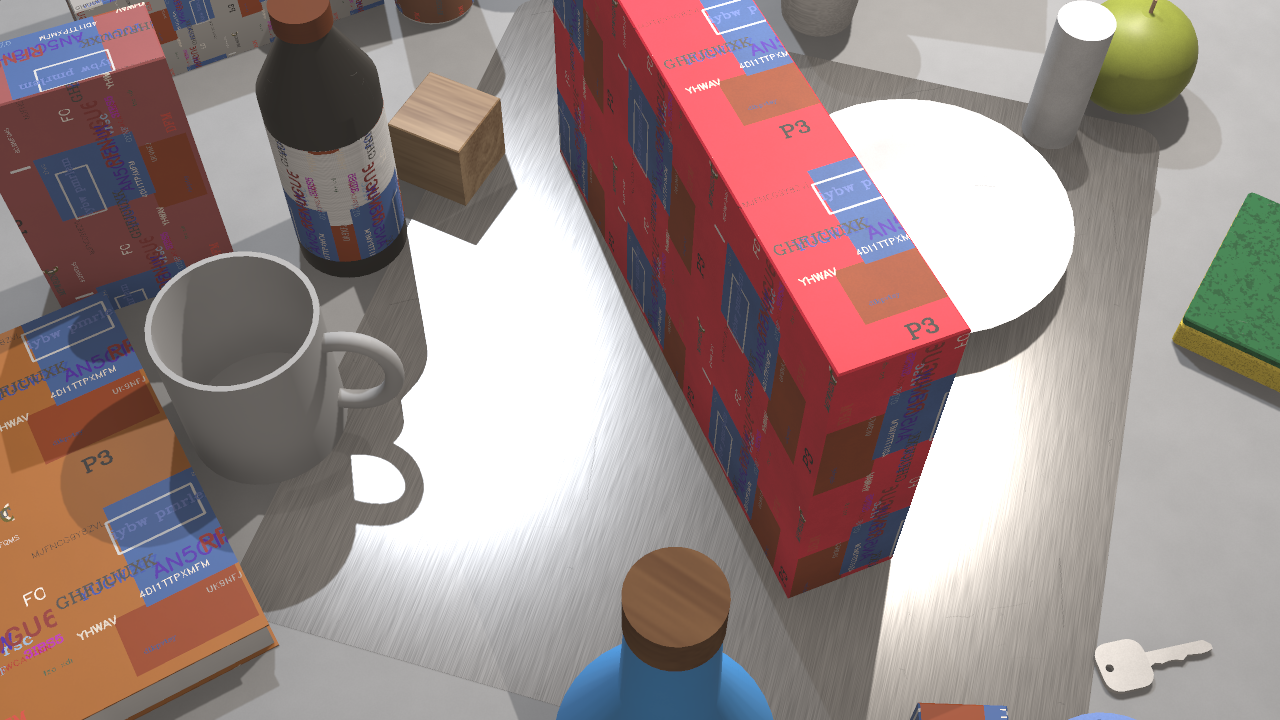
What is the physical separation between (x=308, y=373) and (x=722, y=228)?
8.69 inches

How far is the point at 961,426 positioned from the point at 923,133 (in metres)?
0.200

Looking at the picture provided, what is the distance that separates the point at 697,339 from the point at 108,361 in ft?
1.026

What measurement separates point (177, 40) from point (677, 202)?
1.287 feet

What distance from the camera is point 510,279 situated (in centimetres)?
83.6

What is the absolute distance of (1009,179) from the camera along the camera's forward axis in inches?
34.11

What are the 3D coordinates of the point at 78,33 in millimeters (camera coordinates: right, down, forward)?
(-273, -158, 708)

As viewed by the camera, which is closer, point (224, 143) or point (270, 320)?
point (270, 320)

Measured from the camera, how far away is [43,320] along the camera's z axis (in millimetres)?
786

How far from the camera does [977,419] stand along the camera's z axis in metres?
0.787

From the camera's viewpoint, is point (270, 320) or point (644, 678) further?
point (270, 320)

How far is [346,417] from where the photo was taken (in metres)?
0.781

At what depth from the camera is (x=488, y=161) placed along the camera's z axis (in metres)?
0.871

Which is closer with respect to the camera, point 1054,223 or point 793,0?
point 1054,223

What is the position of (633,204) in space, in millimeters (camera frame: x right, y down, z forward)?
(-3, -82, 765)

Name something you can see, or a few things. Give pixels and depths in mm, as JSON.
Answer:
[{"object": "key", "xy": [1138, 662], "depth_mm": 706}, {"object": "box", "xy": [103, 160], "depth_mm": 733}]

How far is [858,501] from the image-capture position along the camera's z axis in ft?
2.177

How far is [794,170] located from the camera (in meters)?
0.618
